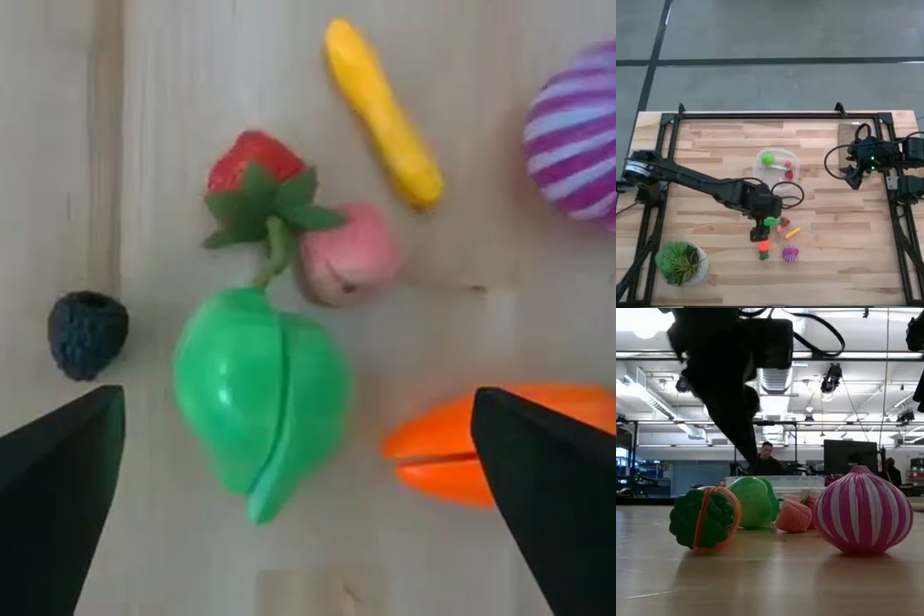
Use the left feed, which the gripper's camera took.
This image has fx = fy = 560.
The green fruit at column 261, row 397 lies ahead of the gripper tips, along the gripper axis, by 22 mm.
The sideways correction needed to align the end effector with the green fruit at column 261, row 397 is 8 mm to the left.
